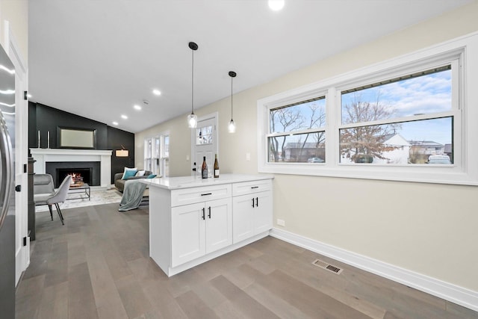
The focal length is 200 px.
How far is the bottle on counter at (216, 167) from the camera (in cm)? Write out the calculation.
Edge pixels: (216, 154), (216, 177)
Actual size ~ 34.4 cm
Size in pixels = 177 - 154 = 23 px
Depth = focal length * actual size / size in pixels = 200 * 34.4 / 23 = 299.1 cm
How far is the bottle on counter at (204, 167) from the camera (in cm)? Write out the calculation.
Edge pixels: (204, 156), (204, 178)
Actual size ~ 30.3 cm
Size in pixels = 178 - 156 = 22 px
Depth = focal length * actual size / size in pixels = 200 * 30.3 / 22 = 275.5 cm
